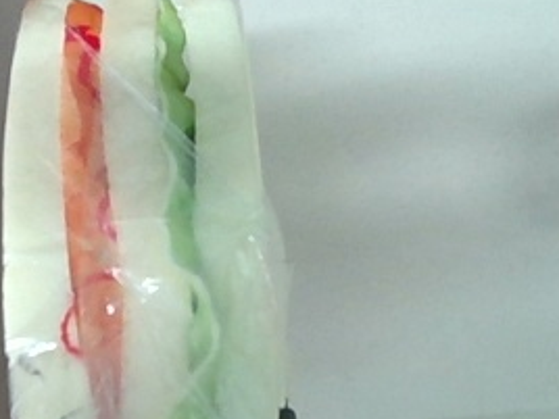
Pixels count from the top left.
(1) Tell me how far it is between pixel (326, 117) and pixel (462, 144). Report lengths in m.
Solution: Around 0.055 m.
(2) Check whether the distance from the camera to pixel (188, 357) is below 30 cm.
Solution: Yep
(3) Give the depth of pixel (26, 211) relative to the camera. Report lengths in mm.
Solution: Roughly 132 mm from the viewpoint.
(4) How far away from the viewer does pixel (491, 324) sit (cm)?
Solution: 34.9 cm.
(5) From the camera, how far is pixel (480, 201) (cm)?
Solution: 33.2 cm from the camera.
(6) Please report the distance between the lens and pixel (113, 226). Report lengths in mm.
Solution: Somewhere near 131 mm.
